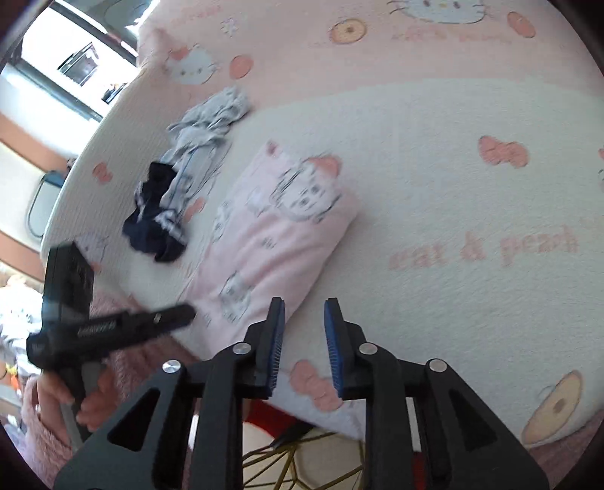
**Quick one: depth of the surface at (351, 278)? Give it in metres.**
~0.162 metres

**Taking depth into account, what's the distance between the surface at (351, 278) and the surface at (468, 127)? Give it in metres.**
~0.171 metres

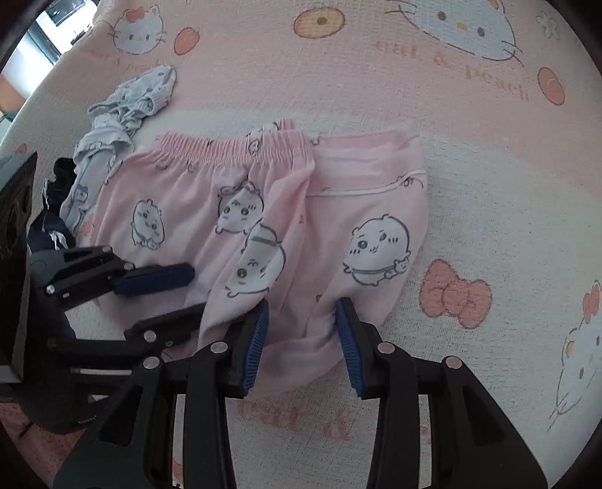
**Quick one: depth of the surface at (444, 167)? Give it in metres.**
~0.128 metres

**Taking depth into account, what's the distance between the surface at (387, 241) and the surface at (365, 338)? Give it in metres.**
~0.053 metres

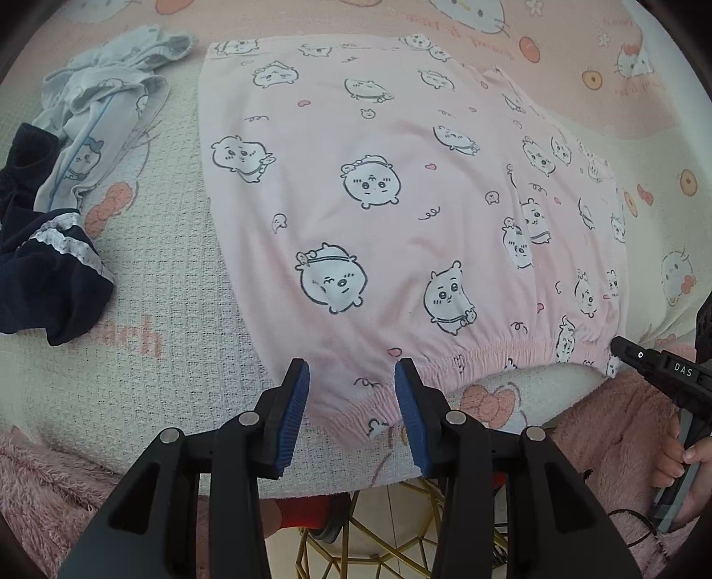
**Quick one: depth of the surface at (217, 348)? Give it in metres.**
~0.130 metres

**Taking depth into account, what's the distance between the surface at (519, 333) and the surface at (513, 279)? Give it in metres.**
~0.038 metres

